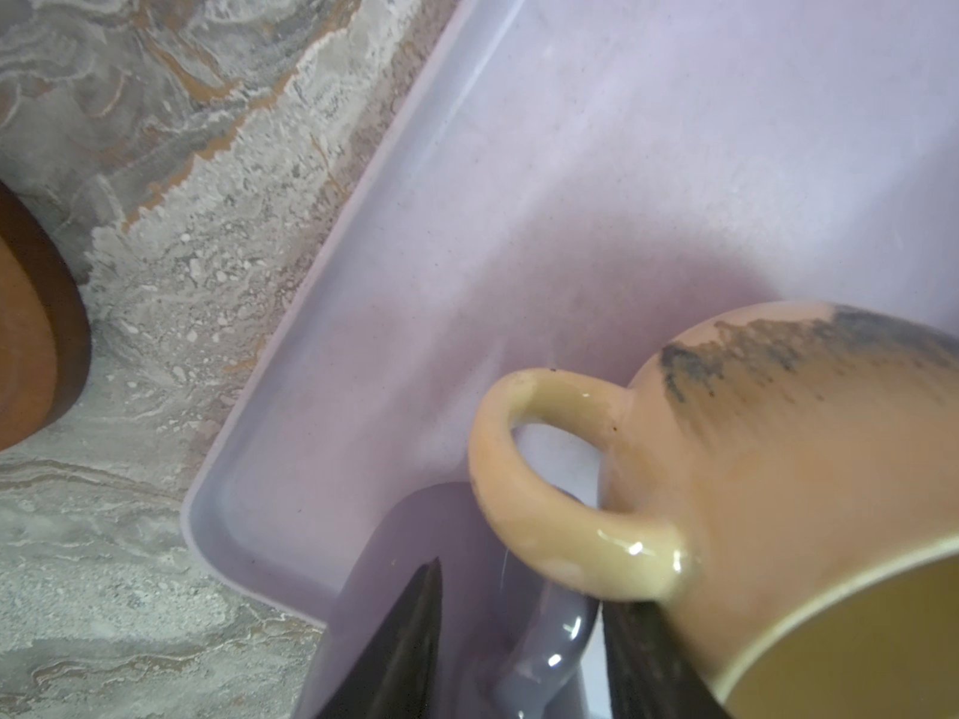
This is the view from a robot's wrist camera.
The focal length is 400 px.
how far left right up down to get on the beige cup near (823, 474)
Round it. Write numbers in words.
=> right by two inches, then up by two inches
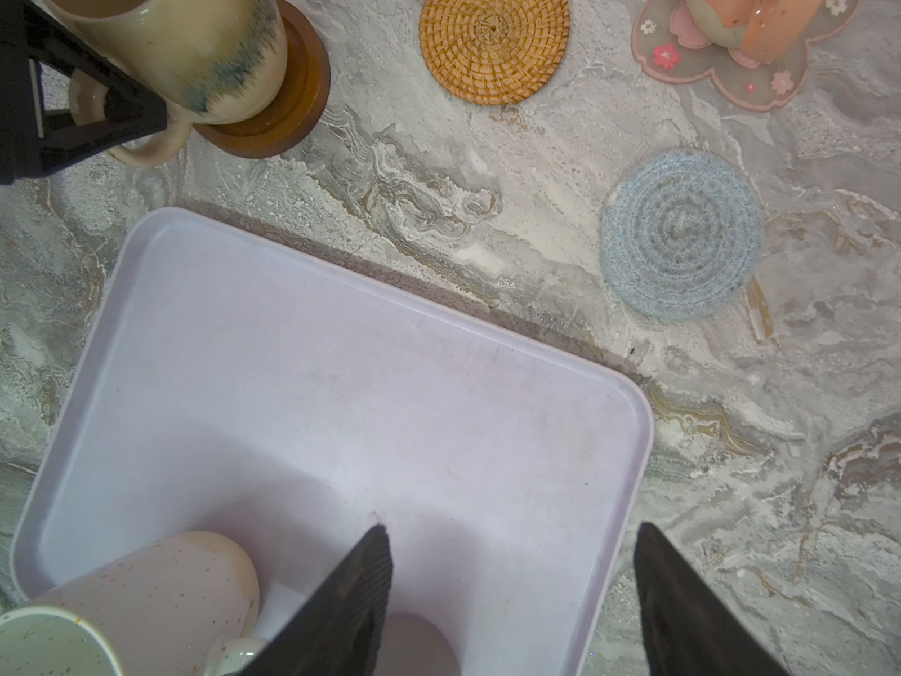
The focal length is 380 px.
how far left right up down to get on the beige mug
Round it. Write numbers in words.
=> left by six inches, then up by five inches
